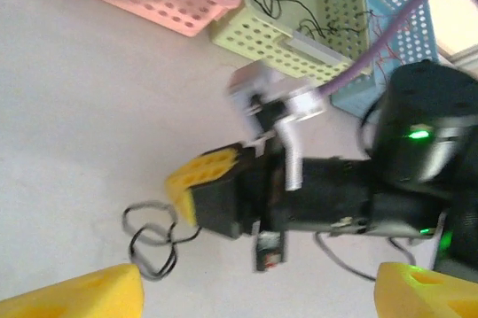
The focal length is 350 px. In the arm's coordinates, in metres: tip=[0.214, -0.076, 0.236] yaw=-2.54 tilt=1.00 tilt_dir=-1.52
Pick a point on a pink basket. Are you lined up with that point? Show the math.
Pink basket: pixel (180, 3)
Spot straight below the gripper: (70, 279)
Gap right in the image ≈ 0.045 m
Gap up in the image ≈ 0.244 m
Image right, in the arm's axes = (cos(yaw), sin(yaw)) = (cos(-2.54), sin(-2.54)) = (-0.824, -0.566)
Image up, in the arm's axes = (-sin(yaw), cos(yaw)) = (0.566, -0.824)
Move = gap right × image right + gap up × image up = 0.045 × (-0.824, -0.566) + 0.244 × (0.566, -0.824) = (0.101, -0.227) m
New position = tip + move = (0.214, -0.076) + (0.101, -0.227) = (0.315, -0.303) m
Length of the move = √(0.101² + (-0.227)²) = 0.248 m
Lined up (within 0.02 m)? 0.248 ≥ 0.02, so no
